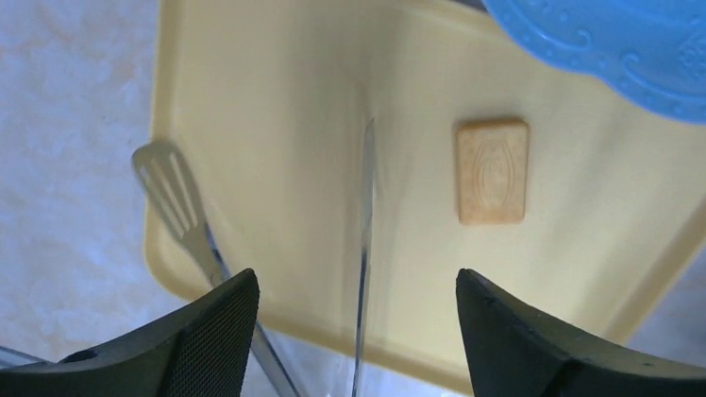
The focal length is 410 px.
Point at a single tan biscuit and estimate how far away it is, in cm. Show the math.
Position in the image: (492, 171)
Opposite edges: (492, 119), (492, 224)
Apparent size = 224 - 119 = 105 px
Real size ≈ 5.8 cm
Depth = focal length × real size / apparent size = 410 × 5.8 / 105 = 22.6 cm
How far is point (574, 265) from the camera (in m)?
0.240
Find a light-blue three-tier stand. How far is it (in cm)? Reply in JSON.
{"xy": [630, 43], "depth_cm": 18.1}
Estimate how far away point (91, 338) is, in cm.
33.1
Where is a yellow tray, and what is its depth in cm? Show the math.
Position in the image: (261, 113)
Opposite edges: (154, 94), (677, 274)
Apparent size = √((677 - 154)² + (274 - 94)²) = 553 px
Real size ≈ 31.6 cm
Depth = focal length × real size / apparent size = 410 × 31.6 / 553 = 23.4 cm
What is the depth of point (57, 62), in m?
0.236
